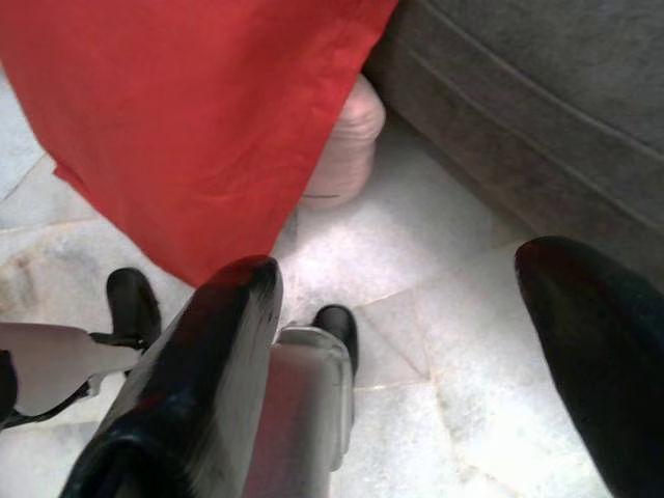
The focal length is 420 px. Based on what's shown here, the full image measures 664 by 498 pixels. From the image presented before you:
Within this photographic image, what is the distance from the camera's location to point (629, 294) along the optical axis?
0.220 ft

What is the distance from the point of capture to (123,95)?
0.968 ft

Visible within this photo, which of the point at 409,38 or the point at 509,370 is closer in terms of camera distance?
the point at 409,38

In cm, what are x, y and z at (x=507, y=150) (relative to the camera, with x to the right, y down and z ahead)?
(12.2, -6.4, 28.9)

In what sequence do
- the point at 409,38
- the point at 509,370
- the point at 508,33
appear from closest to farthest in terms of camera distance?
the point at 508,33
the point at 409,38
the point at 509,370

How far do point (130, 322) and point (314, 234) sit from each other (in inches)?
11.23

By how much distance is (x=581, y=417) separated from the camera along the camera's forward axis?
3.01 inches

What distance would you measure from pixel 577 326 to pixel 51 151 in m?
0.634

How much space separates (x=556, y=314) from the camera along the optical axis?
0.270 ft

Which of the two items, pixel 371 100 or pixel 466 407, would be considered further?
pixel 466 407

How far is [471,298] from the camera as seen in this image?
2.019ft

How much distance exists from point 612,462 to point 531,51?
0.720 ft

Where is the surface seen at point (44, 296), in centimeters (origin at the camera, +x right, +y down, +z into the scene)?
(-45.8, 8.4, 66.9)

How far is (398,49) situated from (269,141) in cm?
11.3

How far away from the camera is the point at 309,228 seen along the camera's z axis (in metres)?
0.635

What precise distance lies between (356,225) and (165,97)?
39.0cm

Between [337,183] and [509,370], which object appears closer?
[337,183]

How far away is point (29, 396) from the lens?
35.1 centimetres

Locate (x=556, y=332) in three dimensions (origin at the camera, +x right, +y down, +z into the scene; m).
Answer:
(0.045, 0.018, 0.083)

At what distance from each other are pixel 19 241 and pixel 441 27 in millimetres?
713

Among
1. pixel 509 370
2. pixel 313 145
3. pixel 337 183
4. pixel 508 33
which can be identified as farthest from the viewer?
pixel 509 370

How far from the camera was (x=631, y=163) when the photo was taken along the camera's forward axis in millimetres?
231

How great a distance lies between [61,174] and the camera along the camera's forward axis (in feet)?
2.046
